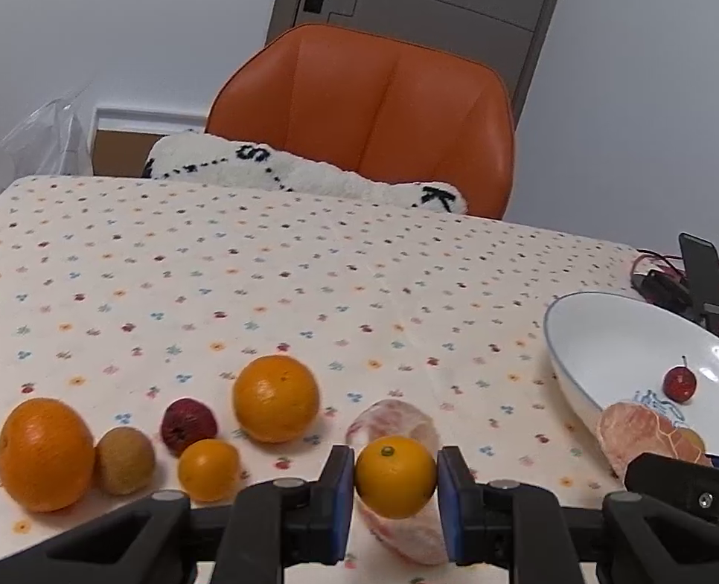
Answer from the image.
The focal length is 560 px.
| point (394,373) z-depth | 12.2 inches. |
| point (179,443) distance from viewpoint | 8.4 inches. |
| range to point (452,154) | 31.7 inches. |
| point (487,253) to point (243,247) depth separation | 4.0 inches. |
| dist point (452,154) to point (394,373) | 22.4 inches. |
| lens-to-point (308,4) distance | 59.0 inches. |
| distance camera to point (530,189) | 68.0 inches. |
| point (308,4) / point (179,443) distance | 62.4 inches. |
